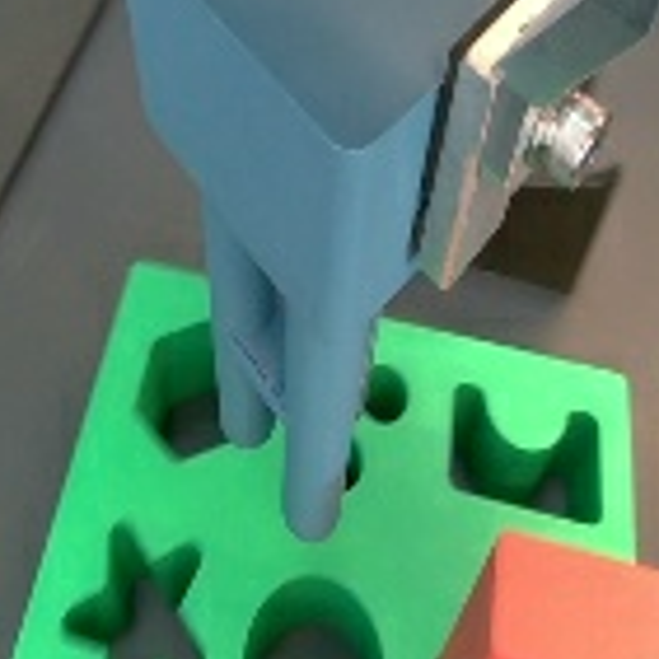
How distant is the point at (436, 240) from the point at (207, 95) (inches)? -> roughly 2.1 inches
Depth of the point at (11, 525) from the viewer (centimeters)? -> I'd estimate 34.4 centimeters.
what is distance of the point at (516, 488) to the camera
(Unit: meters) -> Maybe 0.345 meters.
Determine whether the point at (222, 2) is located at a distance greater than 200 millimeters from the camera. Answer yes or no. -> No
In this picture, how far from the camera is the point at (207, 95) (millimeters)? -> I'd say 151 millimeters.
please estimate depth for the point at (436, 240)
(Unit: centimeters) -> About 14.7 centimeters from the camera.
